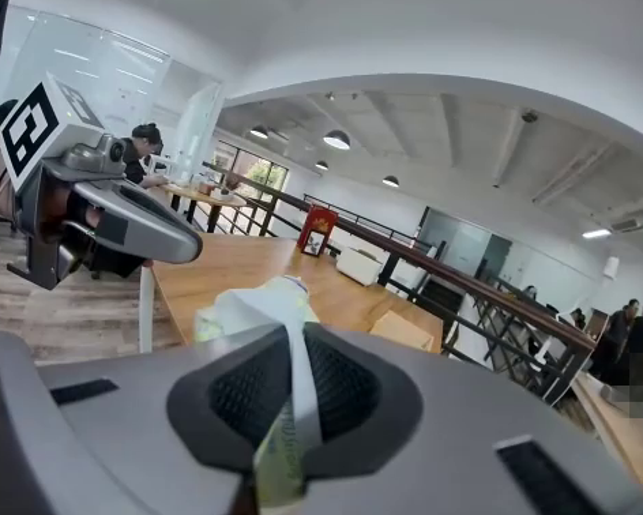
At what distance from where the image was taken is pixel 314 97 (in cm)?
403.3

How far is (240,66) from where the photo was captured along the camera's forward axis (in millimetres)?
2457

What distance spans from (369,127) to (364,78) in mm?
4387

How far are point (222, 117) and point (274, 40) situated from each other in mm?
4207

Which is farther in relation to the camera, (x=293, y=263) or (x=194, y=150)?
(x=194, y=150)

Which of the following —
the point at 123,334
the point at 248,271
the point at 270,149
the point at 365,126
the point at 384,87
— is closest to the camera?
the point at 248,271

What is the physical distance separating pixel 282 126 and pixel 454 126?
17.157 feet

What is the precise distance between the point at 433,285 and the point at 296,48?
6688 mm

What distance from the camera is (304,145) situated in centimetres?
630.2

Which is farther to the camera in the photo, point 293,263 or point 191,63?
point 191,63

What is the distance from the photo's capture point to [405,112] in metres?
3.830

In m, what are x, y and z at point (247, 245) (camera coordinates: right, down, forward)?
(-0.349, -0.049, 0.933)

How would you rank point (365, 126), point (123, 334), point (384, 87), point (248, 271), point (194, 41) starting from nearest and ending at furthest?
1. point (248, 271)
2. point (123, 334)
3. point (384, 87)
4. point (194, 41)
5. point (365, 126)

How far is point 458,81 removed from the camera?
3.044ft

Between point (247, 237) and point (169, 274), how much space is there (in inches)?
22.72

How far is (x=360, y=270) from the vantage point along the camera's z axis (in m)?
1.041

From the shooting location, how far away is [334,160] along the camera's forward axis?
6.874 meters

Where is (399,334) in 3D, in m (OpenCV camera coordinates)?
(0.215, 0.214, 0.553)

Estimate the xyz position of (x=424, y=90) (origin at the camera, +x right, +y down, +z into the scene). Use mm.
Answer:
(822, -1213, 1179)

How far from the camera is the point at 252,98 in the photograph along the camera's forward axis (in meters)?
2.413

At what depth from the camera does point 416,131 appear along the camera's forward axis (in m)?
4.488

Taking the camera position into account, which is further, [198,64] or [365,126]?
[365,126]

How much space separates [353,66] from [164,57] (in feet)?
9.412
